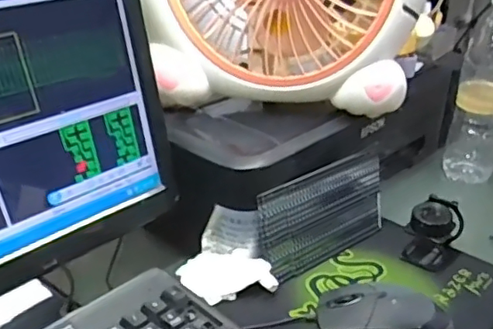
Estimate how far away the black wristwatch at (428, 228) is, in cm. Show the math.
Edges: (446, 199), (419, 267)
Physical span: about 7.4 cm
Apparent span = sqrt((446 - 419)^2 + (267 - 199)^2) = 73 px
Focal length: about 570 px
Depth = focal length * physical span / apparent span = 570 * 7.4 / 73 = 57.8 cm
